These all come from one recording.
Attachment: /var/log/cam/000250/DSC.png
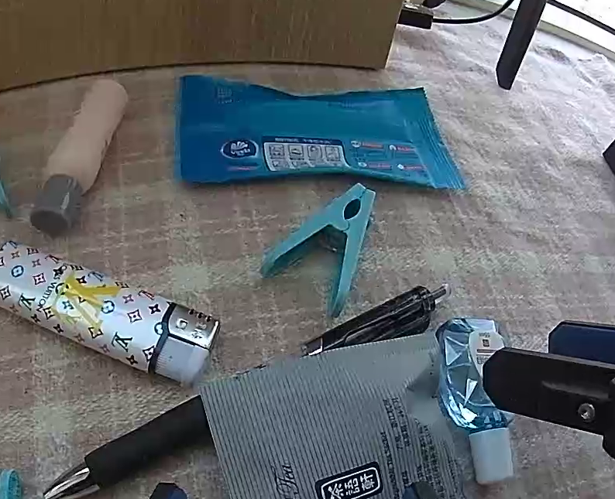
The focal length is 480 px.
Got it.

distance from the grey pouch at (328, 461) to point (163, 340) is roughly 6 cm
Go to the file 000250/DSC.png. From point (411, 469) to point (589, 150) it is 26 cm.
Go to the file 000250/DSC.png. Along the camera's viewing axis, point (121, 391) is 13 cm out.
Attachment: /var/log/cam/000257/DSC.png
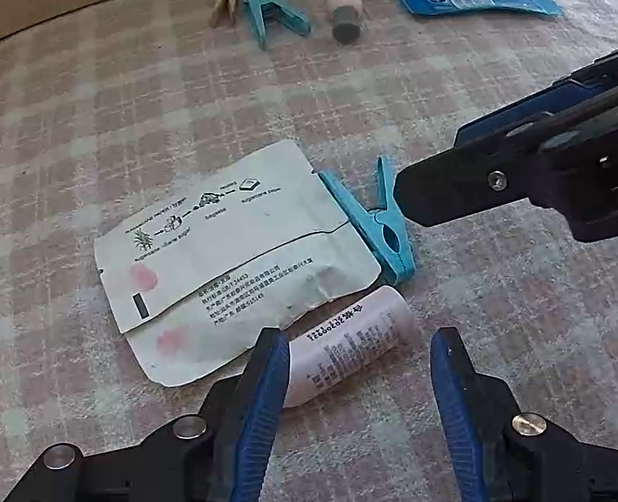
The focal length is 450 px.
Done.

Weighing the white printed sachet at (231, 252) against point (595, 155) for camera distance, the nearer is point (595, 155).
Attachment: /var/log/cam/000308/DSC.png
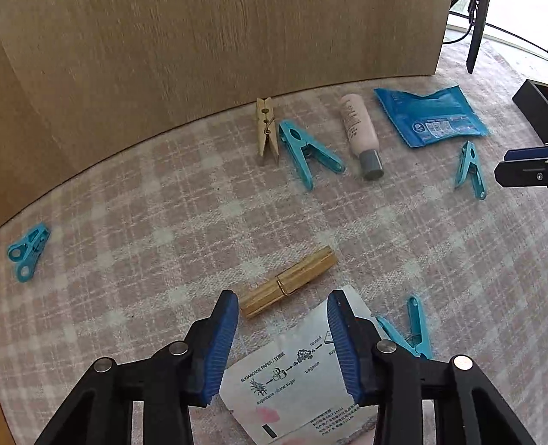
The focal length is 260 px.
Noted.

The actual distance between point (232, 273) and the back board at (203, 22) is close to 16 cm.
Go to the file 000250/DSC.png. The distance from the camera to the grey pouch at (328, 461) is 11 cm.
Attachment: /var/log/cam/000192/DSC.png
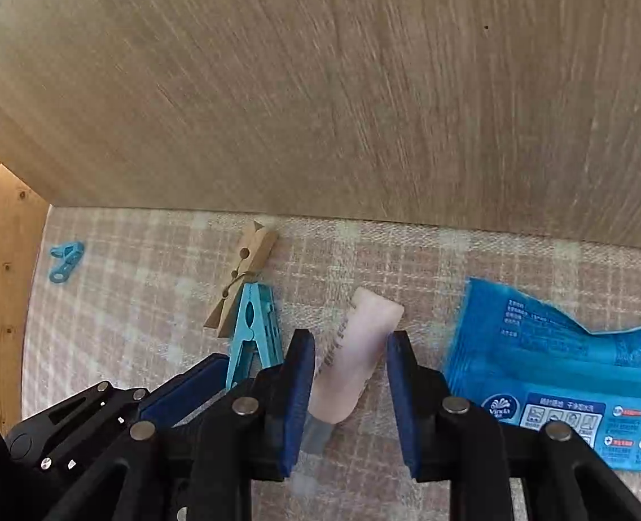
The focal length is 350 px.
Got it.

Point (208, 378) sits 15 cm from the camera.
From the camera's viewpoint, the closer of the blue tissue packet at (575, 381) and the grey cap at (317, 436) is the blue tissue packet.
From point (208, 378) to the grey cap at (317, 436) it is 6 cm.
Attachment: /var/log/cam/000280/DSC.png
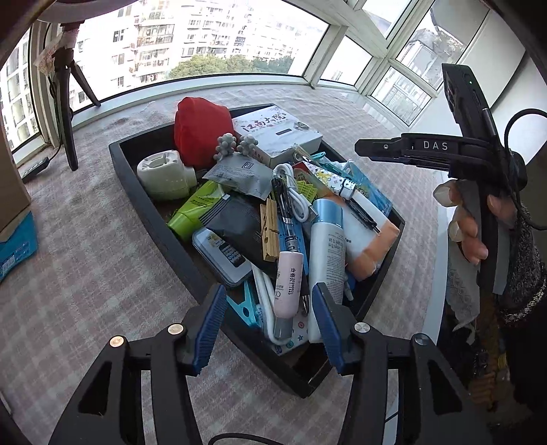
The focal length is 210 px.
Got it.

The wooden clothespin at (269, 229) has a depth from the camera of 19 cm.
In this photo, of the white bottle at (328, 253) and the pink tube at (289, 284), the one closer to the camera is the pink tube.
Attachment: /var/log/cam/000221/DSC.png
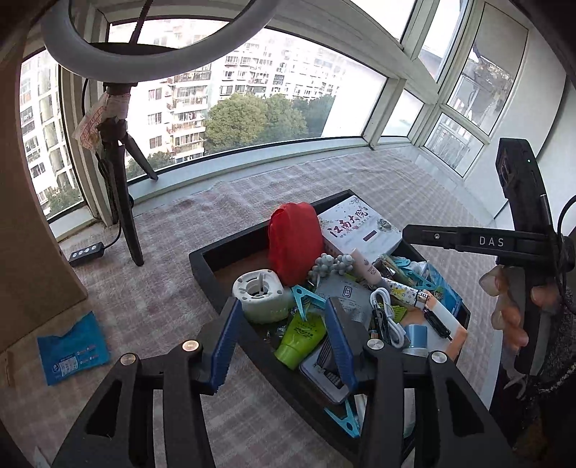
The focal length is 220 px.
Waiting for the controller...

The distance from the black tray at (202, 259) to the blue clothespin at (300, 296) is 12 cm.
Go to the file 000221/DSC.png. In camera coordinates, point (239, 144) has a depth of 45 cm.
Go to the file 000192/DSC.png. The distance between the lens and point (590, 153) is 7 cm.
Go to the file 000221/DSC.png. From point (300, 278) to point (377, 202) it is 36 cm.
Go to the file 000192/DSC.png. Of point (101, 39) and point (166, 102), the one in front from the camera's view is point (101, 39).
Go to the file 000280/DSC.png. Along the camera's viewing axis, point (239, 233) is 18 cm out.
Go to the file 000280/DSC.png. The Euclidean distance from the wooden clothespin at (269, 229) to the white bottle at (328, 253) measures 6 cm.
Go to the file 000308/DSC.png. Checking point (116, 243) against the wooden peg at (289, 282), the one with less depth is the wooden peg at (289, 282).
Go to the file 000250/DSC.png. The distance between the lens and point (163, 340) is 13 cm.
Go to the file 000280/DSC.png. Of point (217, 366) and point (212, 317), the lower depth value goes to point (212, 317).
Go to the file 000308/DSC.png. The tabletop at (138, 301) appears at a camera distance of 14 cm.
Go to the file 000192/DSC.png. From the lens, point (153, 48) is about 9 cm away.
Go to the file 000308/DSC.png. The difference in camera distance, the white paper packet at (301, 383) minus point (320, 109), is -8 cm.
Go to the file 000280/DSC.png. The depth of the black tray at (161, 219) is 17 cm.
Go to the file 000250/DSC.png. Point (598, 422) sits 9 cm from the camera.
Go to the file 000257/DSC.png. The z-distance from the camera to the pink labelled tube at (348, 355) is 14 cm.
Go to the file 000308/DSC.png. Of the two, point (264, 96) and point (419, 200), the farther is point (264, 96).
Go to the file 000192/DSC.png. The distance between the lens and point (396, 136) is 10 cm.
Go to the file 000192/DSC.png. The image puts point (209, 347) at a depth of 17 cm.
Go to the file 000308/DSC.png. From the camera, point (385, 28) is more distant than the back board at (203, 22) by 4 cm.
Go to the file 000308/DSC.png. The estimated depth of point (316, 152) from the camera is 17 cm.
